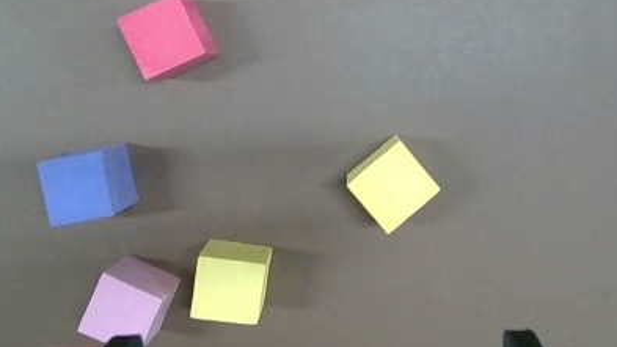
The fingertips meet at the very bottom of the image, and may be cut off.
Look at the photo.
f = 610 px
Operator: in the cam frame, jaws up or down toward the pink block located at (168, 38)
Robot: up
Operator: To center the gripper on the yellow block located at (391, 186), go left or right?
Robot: right
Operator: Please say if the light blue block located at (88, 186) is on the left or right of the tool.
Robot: left
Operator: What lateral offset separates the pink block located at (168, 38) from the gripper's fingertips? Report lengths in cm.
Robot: 15.9 cm left
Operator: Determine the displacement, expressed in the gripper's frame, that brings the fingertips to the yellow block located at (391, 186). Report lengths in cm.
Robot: 3.7 cm right, 4.7 cm down and 38.8 cm forward
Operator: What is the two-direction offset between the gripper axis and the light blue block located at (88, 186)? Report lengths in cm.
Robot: 23.2 cm left and 4.3 cm down
